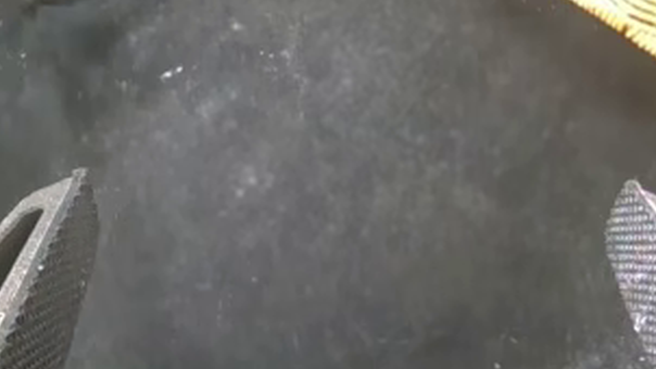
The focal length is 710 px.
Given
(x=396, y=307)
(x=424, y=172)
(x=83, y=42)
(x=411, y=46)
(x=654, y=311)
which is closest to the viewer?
(x=654, y=311)

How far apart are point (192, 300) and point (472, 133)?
0.13 metres

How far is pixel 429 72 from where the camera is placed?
30.0 cm

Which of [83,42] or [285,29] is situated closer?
[285,29]

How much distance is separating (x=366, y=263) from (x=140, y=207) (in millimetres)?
102

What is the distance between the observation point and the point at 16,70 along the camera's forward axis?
34.8 centimetres

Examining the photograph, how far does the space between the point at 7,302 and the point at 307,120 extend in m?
0.21

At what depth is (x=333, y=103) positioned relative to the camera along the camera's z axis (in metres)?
0.30

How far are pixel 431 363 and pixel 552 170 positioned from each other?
87mm

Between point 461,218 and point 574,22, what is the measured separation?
9.7 cm

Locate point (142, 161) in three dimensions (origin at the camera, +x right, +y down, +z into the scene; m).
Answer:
(-0.082, -0.010, 0.311)

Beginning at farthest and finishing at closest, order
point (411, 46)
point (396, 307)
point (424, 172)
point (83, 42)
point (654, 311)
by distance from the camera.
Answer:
point (83, 42) > point (411, 46) > point (424, 172) > point (396, 307) > point (654, 311)

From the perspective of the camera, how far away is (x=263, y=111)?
0.31 m

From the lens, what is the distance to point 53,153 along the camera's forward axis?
0.32 metres

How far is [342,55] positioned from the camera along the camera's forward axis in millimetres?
312

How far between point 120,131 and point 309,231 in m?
0.10

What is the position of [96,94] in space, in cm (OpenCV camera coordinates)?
(-10.9, -4.2, 33.2)

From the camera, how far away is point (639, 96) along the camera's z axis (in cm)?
27.7

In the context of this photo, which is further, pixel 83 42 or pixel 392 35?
pixel 83 42

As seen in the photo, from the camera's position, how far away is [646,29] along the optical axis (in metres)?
0.28

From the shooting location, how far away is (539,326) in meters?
0.25

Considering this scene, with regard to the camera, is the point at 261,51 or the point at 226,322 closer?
the point at 226,322

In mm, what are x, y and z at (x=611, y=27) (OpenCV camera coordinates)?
(113, -63, 292)
